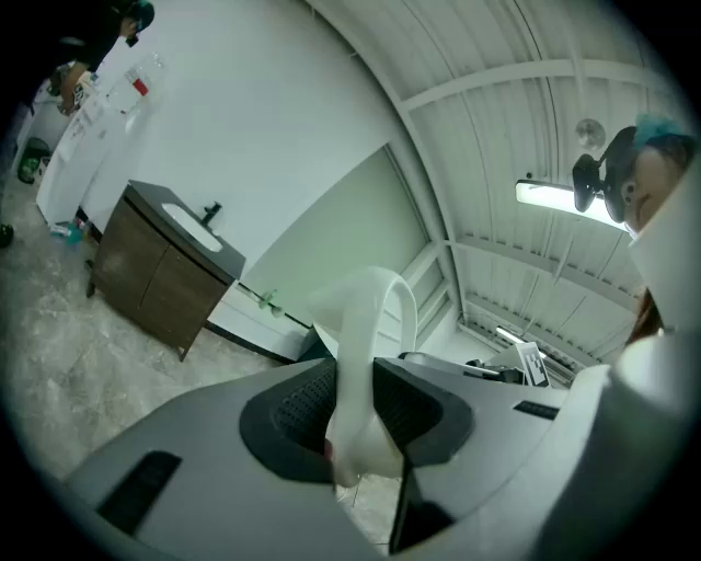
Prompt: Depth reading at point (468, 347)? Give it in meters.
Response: About 4.47 m.

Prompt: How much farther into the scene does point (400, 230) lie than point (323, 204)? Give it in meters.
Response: Something like 0.66 m.

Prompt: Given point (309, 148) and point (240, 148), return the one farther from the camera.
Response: Point (309, 148) is the farther one.

